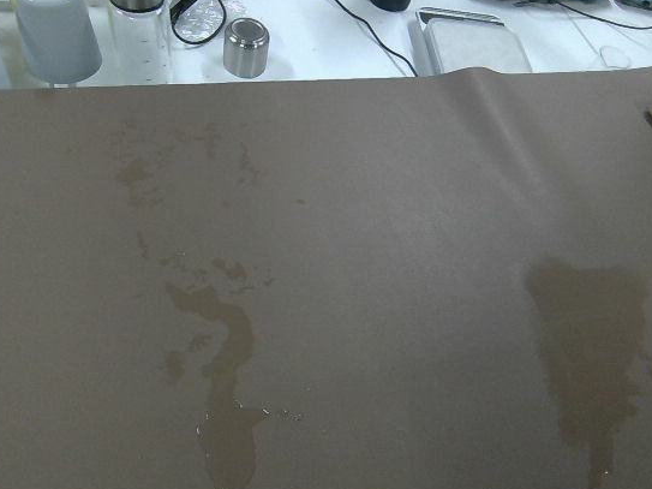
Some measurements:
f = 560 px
> Is point (16, 302) more distant from the camera than 82 cm?
Nope
> Estimate the camera's range to point (472, 129). Answer in cm. Round it.
60 cm
> How far into the scene is point (634, 257), counting from the camera? Answer in cm. Round it.
55 cm
